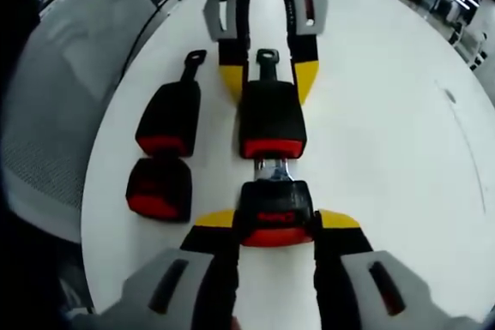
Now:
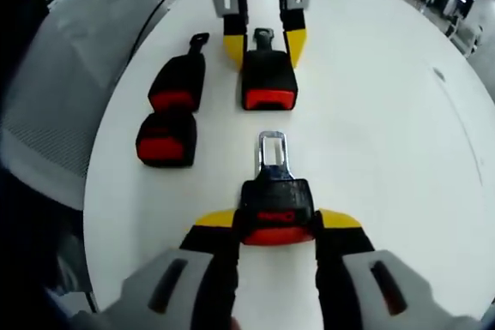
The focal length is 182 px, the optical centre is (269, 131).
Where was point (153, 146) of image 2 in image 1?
[144, 202]
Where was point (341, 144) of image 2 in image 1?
[349, 196]
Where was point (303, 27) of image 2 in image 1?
[315, 58]
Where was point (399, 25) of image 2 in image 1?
[409, 40]
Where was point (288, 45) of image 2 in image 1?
[296, 77]
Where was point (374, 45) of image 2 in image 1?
[387, 67]
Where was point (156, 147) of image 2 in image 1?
[147, 204]
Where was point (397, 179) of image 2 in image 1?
[402, 227]
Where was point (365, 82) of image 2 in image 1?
[378, 117]
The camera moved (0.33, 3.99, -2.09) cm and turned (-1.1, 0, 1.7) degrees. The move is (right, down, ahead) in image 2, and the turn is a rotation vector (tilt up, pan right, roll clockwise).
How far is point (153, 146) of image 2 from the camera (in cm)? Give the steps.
Same point in image 1: (144, 202)
Lens distortion: too large to triangulate
Depth ≈ 12.3 cm
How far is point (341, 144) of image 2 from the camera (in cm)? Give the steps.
Same point in image 1: (349, 196)
Lens distortion: too large to triangulate
Depth ≈ 16.5 cm
